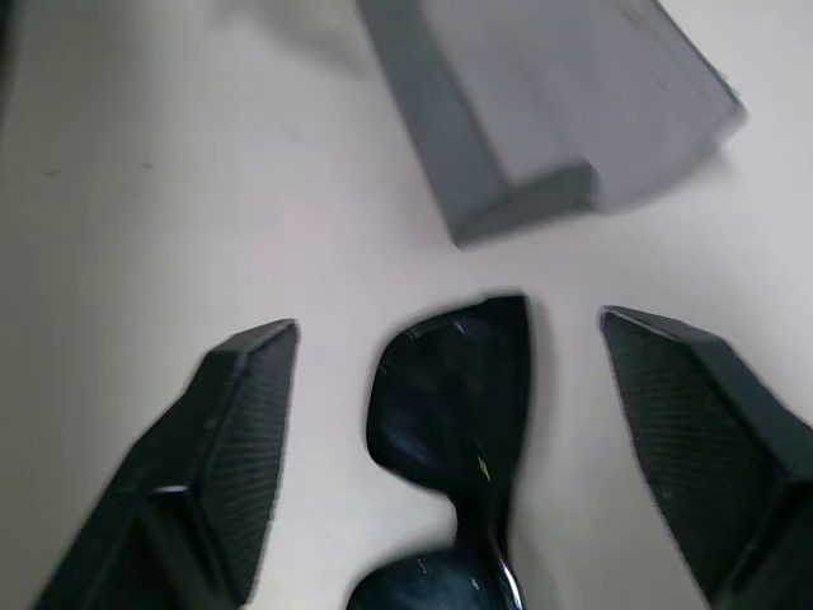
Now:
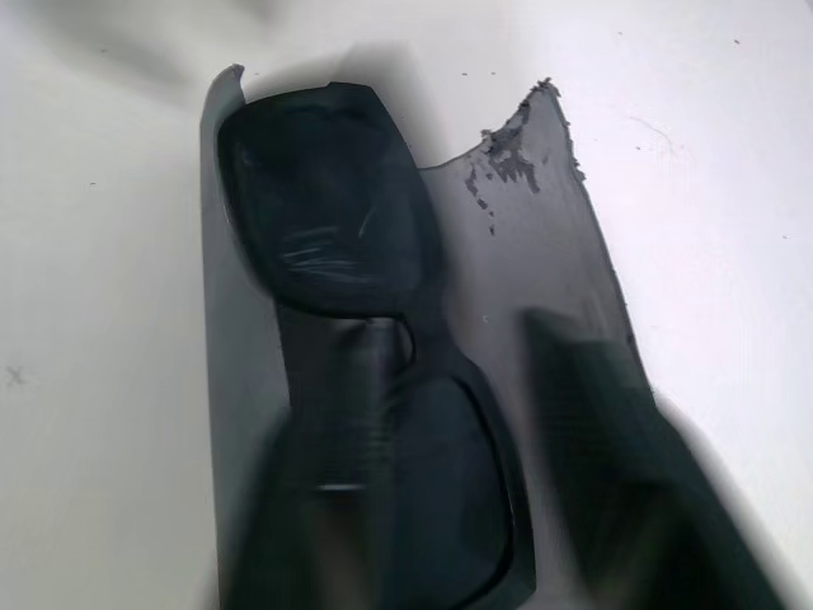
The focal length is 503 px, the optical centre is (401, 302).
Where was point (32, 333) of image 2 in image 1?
[281, 149]
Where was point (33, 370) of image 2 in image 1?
[287, 166]
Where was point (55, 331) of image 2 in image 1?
[293, 146]
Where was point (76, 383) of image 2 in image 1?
[312, 168]
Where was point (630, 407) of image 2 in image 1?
on the gripper
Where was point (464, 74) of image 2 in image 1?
out of view
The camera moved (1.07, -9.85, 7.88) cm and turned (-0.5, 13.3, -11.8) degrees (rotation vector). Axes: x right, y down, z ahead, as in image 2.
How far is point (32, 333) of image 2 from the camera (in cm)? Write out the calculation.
Match in image 1: (281, 149)
Lens distortion: small
Without the rotation = (281, 149) rotated by (0.5, -13.3, 11.8) degrees = (187, 96)
Shift in y = 96 - 333 = -237 px
Pixels from centre = 96 - 302 = -206 px
Depth = (focal length * move down - pixels from centre * move ahead) / shift = (503 * (-9.85) - (-206) * 7.88) / (-237) = (-4954.55 - (-1623.28)) / (-237) = -3331.27 / (-237) = 14.1 cm
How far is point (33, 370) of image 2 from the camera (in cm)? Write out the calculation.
Match in image 1: (287, 166)
Lens distortion: small
Without the rotation = (287, 166) rotated by (0.5, -13.3, 11.8) degrees = (190, 116)
Shift in y = 116 - 370 = -254 px
Pixels from centre = 116 - 302 = -186 px
Depth = (focal length * move down - pixels from centre * move ahead) / shift = (503 * (-9.85) - (-186) * 7.88) / (-254) = (-4954.55 - (-1465.68)) / (-254) = -3488.87 / (-254) = 13.7 cm
